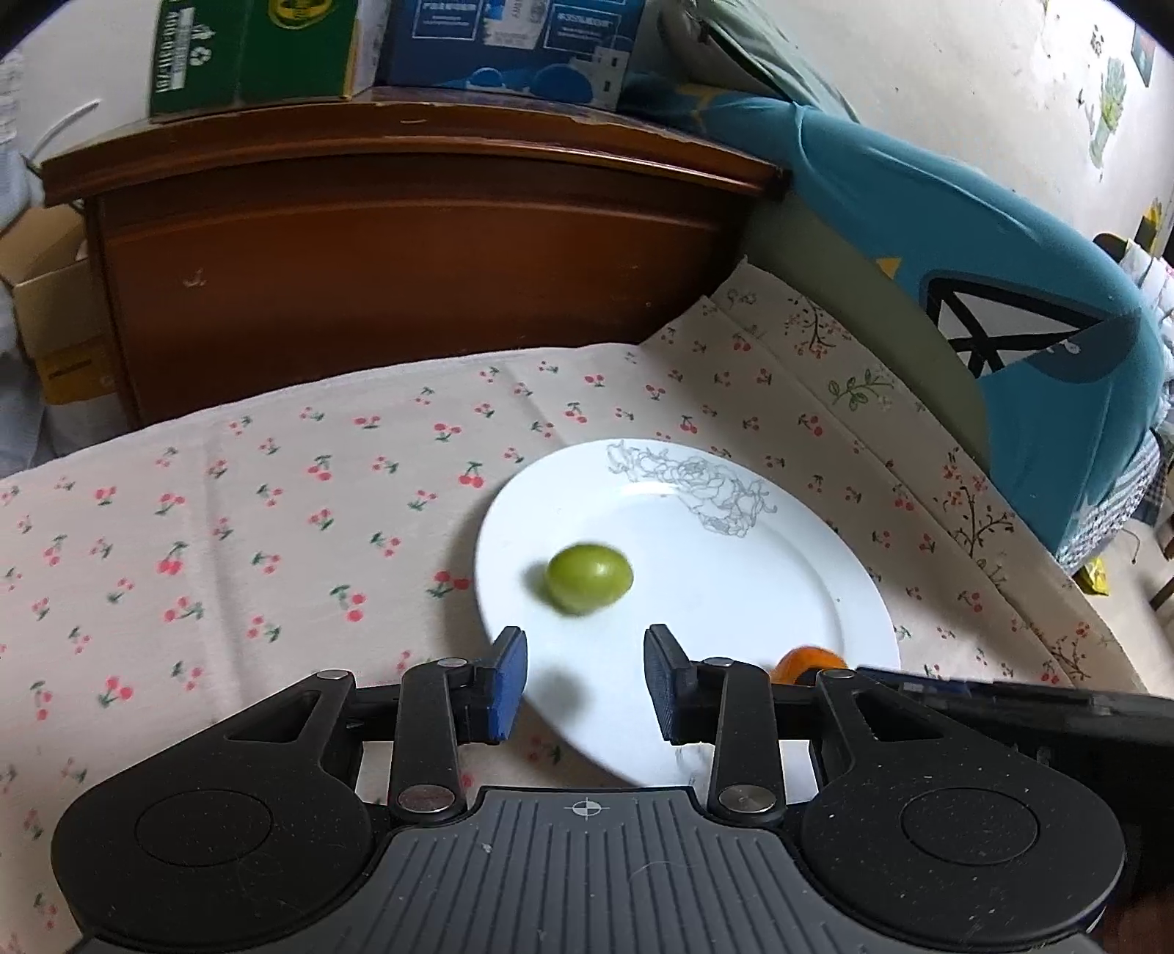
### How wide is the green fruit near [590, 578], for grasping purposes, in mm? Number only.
37

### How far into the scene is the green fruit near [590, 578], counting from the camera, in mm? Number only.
210

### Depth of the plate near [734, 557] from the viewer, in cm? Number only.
26.9

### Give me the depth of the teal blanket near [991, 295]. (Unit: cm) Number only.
22.8

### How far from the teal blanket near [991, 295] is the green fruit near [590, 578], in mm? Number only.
269

